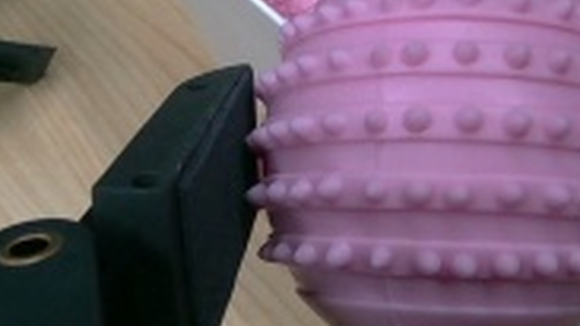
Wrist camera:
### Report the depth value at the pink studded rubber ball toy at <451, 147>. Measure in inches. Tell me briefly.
Estimated at 2.9 inches.

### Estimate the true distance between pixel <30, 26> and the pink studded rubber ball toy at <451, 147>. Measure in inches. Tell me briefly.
Looks like 14.5 inches.

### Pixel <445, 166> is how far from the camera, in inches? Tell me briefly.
Maybe 2.9 inches.

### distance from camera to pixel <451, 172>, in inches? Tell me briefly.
It's roughly 2.9 inches from the lens.

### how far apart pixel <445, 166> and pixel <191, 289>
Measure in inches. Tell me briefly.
They're about 1.2 inches apart.

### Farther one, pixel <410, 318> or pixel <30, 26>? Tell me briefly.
That's pixel <30, 26>.

